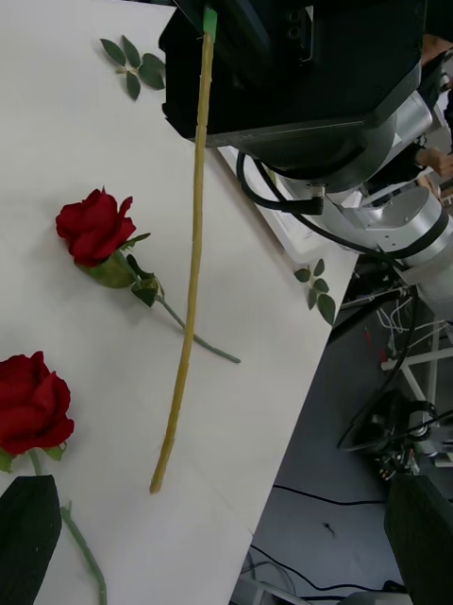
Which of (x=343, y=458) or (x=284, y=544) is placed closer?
(x=284, y=544)

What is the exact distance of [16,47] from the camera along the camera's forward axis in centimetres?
44.0

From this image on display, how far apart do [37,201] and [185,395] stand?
0.911 feet

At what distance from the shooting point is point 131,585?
34.1 cm

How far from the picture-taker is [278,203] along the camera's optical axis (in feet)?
0.890

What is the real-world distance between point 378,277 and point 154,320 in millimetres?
782

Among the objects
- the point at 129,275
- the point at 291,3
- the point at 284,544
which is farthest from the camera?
the point at 284,544

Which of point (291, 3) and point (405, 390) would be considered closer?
point (291, 3)

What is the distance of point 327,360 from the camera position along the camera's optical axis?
7.403 ft

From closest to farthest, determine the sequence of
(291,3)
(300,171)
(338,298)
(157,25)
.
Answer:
1. (291,3)
2. (300,171)
3. (157,25)
4. (338,298)

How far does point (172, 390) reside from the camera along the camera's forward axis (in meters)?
0.445

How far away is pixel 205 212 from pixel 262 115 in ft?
1.454

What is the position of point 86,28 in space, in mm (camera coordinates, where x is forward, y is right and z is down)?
(540, -204, -404)

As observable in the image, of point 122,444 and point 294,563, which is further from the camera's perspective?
point 294,563

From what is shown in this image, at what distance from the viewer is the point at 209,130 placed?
0.181 meters

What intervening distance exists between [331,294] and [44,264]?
2.085ft

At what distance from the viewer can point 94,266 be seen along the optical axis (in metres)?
0.403

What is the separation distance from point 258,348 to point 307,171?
1.287 feet

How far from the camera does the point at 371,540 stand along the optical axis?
2005mm

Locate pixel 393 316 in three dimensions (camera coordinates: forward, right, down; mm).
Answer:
(3234, 1478, 119)

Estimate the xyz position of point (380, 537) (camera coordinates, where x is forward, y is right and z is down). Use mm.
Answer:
(2074, 886, 1331)

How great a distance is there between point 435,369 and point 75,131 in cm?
344.2

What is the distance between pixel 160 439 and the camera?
1.352 ft
